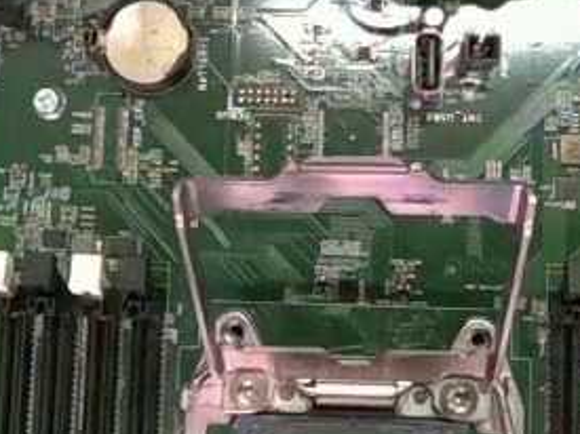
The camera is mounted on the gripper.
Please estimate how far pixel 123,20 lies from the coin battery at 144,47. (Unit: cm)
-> 0.9 centimeters
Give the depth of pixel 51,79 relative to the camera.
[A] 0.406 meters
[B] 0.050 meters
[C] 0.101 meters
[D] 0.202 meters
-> D
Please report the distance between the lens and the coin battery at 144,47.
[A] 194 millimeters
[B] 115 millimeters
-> A
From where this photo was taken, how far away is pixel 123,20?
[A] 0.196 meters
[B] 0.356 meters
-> A
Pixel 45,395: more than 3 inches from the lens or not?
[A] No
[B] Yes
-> B
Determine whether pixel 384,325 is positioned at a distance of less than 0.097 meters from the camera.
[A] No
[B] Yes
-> A
